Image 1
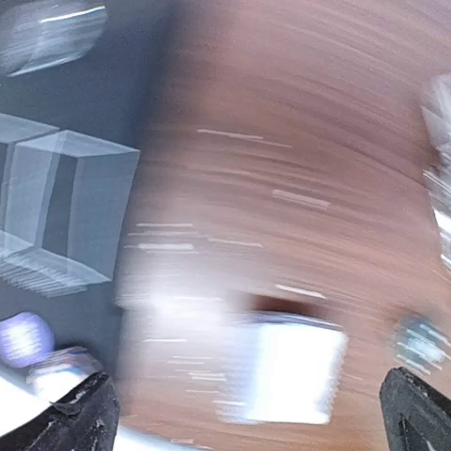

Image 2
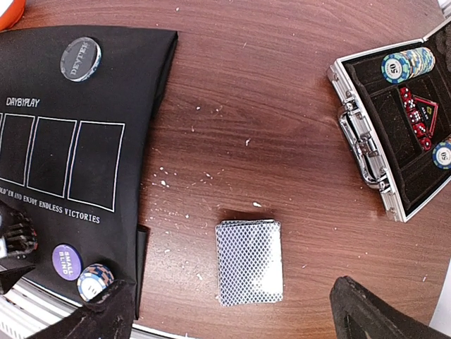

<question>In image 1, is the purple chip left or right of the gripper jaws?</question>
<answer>left</answer>
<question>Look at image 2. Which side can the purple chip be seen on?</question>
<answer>left</answer>
